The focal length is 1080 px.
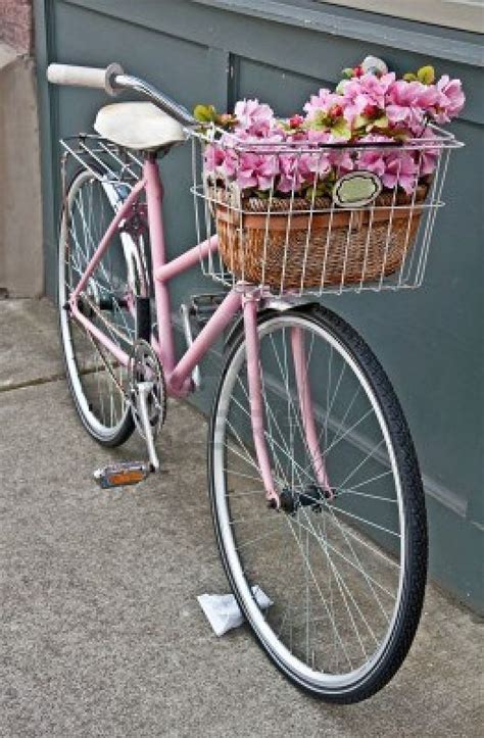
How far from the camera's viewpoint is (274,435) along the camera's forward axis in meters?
3.44

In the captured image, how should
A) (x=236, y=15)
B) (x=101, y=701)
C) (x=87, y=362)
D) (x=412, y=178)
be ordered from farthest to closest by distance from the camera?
(x=87, y=362) → (x=236, y=15) → (x=101, y=701) → (x=412, y=178)

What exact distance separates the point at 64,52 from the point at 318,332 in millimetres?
2716

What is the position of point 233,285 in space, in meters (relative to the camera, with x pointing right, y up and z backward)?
(-0.02, 0.20, -2.63)

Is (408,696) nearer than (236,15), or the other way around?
(408,696)

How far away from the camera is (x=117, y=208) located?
353cm

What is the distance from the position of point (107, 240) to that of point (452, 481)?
1.42 metres

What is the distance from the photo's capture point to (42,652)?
116 inches

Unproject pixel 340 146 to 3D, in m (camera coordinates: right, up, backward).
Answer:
(0.20, 0.45, -2.19)

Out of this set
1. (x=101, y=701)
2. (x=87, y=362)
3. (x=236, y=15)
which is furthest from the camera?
(x=87, y=362)

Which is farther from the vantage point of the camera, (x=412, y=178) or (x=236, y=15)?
(x=236, y=15)

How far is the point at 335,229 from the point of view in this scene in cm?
228

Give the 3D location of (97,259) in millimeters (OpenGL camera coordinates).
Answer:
(-503, 381, -3750)

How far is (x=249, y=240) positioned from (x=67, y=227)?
1942 mm

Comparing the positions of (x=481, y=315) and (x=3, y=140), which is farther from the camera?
(x=3, y=140)

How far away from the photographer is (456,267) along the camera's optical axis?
2.94m

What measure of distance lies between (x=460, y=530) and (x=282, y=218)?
1.26m

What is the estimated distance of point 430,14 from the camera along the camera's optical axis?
286 cm

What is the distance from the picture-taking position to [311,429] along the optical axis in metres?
2.84

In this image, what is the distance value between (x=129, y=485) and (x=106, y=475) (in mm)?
238

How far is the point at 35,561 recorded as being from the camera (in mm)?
3334

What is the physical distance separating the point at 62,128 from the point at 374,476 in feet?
8.04

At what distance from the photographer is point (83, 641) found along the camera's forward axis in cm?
299
